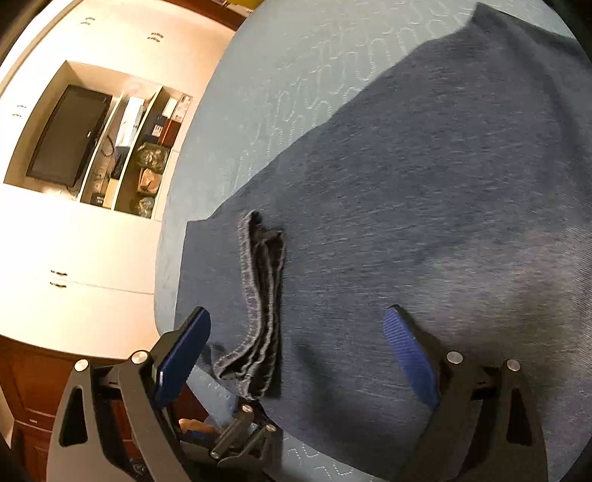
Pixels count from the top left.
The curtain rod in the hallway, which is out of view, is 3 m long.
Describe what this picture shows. A gripper with blue-padded fingers is held over dark denim-like fabric spread on a pale blue quilted surface, with cream cabinets and a screen in the background.
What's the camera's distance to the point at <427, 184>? Roughly 0.11 m from the viewpoint.
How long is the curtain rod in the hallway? 3 m
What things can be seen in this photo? There is dark blue fabric with a folded strip on it, a pale blue quilted cover, gripper fingers with blue pads, cream cabinets, a dark screen, and shelves holding various items.
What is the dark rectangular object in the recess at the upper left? It is a flat screen that looks like a television.
